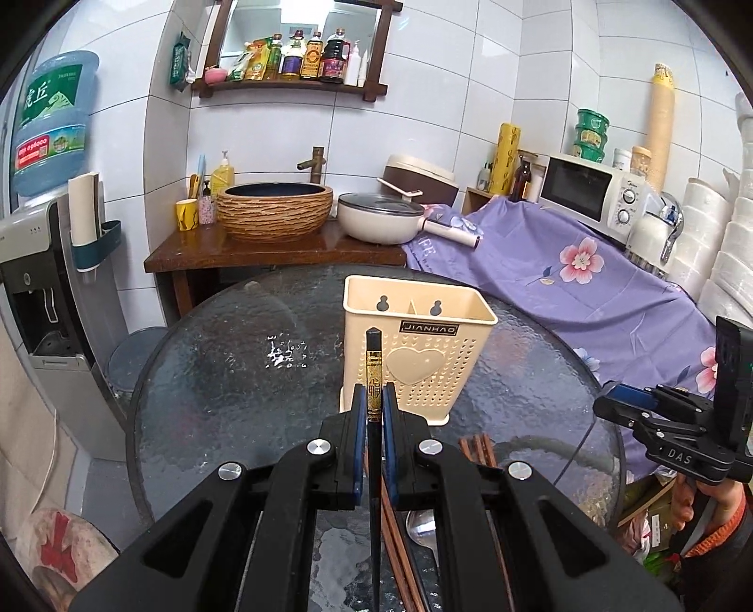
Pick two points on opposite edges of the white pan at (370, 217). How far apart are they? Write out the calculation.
Physical span ~ 39.3 cm
Opposite edges: (337, 214), (463, 229)
Span in pixels = sqrt((463 - 337)**2 + (229 - 214)**2) = 127 px
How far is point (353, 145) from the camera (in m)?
1.050
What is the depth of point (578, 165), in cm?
77.1
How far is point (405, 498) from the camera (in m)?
0.062
